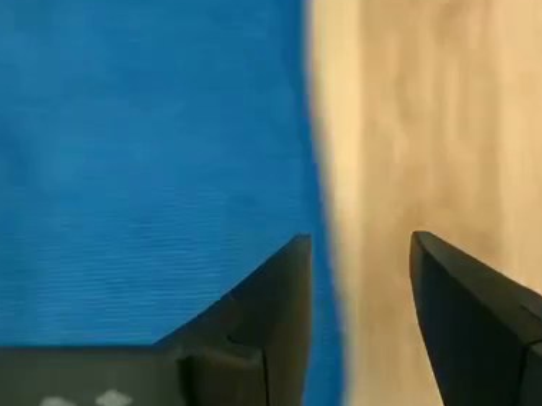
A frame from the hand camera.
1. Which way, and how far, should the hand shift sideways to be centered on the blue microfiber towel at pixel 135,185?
0.075 metres to the left
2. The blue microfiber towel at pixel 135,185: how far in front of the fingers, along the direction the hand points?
0.058 metres
